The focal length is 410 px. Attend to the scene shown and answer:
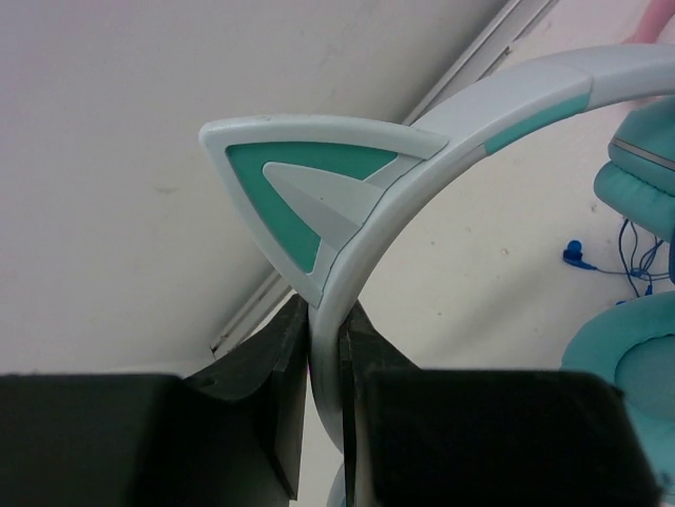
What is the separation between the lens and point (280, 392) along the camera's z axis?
0.081 m

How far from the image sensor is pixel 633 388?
16.3cm

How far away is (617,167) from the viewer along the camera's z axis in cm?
12.3

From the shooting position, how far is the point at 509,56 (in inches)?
17.65

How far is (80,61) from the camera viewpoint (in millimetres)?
327

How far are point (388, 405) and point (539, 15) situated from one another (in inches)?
20.86

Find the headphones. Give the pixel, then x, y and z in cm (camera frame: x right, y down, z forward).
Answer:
(496,116), at (3.4, -3.1, 9.0)

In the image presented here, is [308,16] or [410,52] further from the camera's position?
[410,52]

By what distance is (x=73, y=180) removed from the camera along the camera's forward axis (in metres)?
0.400

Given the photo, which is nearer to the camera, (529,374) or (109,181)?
(529,374)

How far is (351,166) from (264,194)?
2.2 centimetres

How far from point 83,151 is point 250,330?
1.236 feet

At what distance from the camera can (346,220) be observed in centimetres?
10.2

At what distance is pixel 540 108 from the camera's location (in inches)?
3.41

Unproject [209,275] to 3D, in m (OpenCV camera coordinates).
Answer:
(-0.195, 0.024, 0.614)

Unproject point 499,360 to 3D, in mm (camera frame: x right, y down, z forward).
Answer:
(163, 104, 420)

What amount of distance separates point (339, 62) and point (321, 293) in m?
0.400

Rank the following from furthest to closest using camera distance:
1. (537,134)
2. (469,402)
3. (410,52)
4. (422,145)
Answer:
(410,52) > (537,134) > (422,145) > (469,402)
